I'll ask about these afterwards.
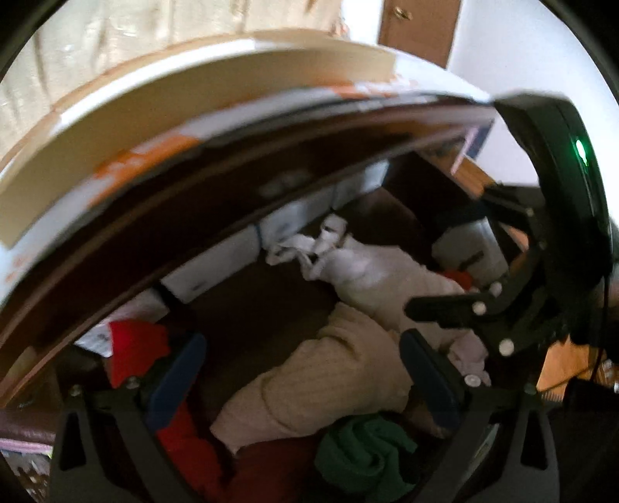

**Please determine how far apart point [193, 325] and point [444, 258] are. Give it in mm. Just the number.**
226

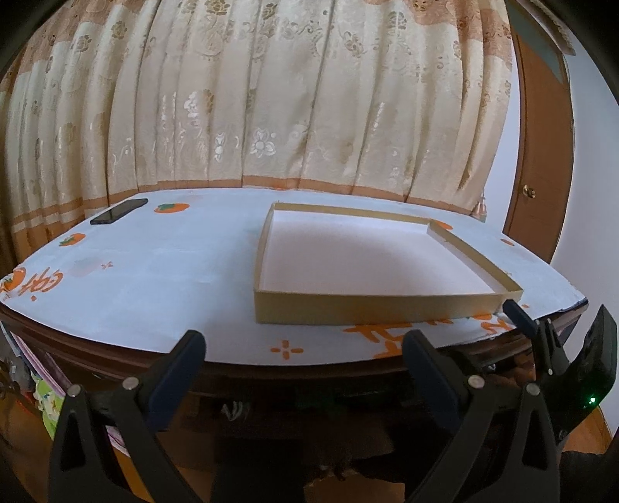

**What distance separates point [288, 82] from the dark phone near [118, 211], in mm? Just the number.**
522

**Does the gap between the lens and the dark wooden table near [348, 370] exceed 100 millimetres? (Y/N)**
Y

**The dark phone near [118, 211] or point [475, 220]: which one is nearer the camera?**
dark phone near [118, 211]

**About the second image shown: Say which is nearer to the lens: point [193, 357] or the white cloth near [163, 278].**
point [193, 357]

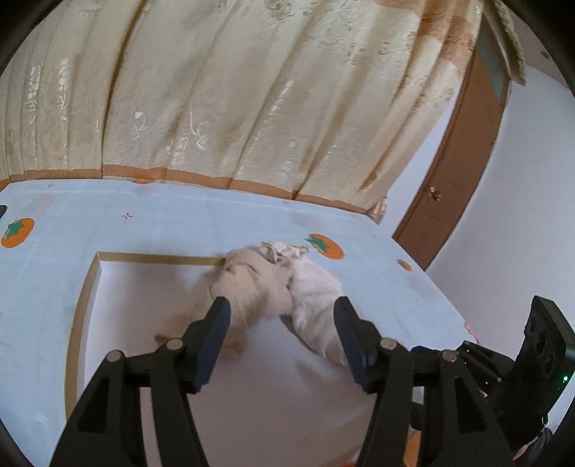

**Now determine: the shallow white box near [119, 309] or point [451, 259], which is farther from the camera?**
point [451, 259]

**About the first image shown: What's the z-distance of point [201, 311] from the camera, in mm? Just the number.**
175

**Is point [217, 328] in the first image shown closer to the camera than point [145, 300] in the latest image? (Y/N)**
Y

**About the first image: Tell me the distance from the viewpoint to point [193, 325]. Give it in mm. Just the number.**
168

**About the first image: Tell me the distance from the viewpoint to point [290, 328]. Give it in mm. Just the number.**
174

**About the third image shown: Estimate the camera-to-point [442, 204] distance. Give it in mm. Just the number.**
1043

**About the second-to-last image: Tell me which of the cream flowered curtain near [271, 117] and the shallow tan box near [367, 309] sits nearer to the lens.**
shallow tan box

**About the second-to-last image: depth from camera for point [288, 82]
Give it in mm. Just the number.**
486

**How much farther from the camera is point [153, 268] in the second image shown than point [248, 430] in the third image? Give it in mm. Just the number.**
81

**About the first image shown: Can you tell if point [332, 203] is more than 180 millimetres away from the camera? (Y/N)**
Y

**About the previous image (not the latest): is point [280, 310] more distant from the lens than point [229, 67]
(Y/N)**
N

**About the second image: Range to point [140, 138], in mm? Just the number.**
490

